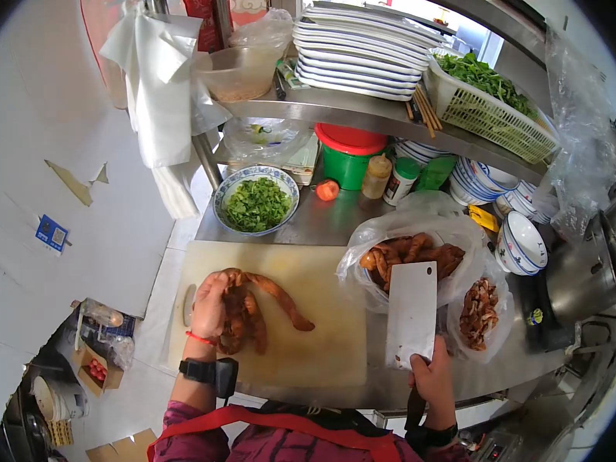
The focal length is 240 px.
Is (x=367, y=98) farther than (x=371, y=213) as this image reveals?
No

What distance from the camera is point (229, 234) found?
2.001ft

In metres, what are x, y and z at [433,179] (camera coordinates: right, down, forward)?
(0.344, -0.142, 0.573)

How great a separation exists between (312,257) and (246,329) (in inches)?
8.78

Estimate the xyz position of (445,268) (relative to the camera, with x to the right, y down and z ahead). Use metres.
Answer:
(0.266, 0.070, 0.397)

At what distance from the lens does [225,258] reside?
1.775 feet

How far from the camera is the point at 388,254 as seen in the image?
0.447 metres

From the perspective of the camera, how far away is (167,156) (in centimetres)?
32.1

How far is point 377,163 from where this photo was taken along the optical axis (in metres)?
0.510

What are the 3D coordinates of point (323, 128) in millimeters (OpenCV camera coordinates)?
(42, -260, 565)

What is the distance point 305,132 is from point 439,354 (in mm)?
615

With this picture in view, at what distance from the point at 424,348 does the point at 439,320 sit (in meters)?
0.187

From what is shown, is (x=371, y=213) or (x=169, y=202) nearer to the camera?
(x=169, y=202)

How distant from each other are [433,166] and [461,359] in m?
0.483

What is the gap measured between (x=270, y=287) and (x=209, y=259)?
0.550 feet

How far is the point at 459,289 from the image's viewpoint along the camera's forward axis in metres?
0.345

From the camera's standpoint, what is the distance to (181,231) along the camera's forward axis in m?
1.420

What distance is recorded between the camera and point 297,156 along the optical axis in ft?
2.163

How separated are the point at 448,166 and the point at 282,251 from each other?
51.0 centimetres

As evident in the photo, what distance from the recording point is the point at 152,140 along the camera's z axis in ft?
0.968
